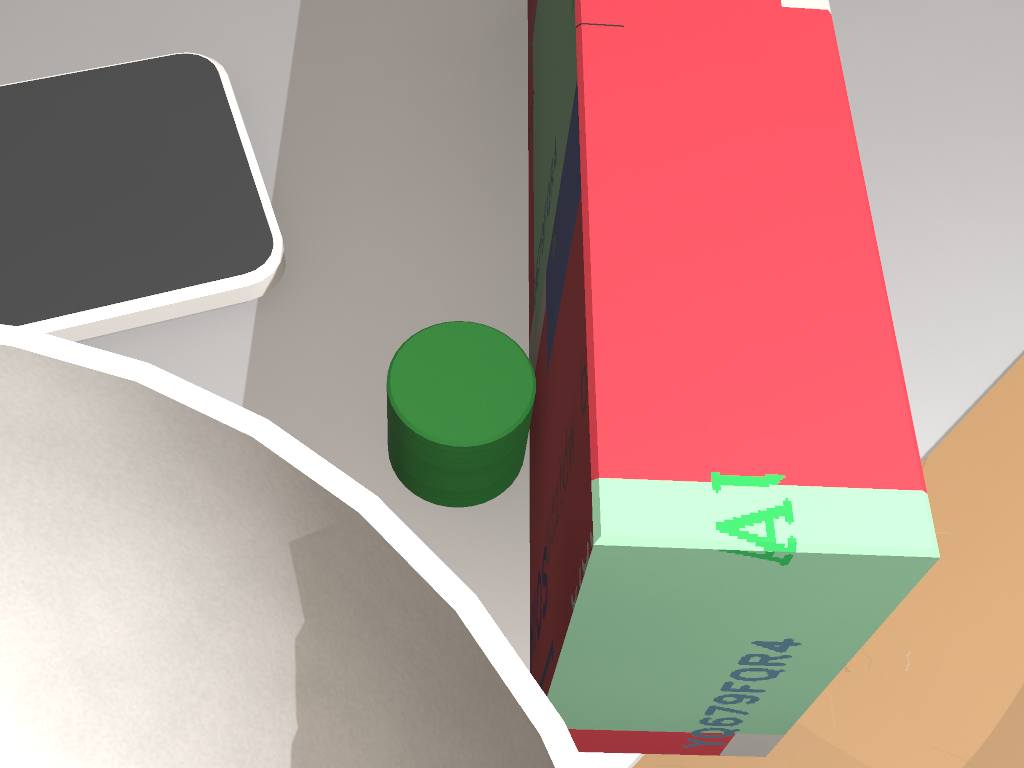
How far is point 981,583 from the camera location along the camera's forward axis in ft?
0.769

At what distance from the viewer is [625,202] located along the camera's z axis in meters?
0.168

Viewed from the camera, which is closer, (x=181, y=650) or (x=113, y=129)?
(x=181, y=650)

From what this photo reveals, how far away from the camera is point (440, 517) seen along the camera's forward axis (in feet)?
0.770

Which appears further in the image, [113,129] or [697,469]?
[113,129]

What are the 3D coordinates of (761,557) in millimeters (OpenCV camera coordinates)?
(29, 20, 144)

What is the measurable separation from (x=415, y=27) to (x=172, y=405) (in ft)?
0.594

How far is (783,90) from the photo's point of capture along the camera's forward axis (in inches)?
7.19

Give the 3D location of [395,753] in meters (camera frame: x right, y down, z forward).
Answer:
(-0.015, 0.049, 0.163)

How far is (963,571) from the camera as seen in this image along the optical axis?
235 millimetres

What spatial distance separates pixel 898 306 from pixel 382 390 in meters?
0.115

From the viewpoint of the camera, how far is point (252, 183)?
0.869 ft

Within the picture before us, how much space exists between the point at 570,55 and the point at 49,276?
12.0 cm

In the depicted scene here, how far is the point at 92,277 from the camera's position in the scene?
0.815 ft

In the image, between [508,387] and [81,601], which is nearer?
[81,601]

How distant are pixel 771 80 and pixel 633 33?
0.022m

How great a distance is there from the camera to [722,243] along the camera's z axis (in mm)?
166
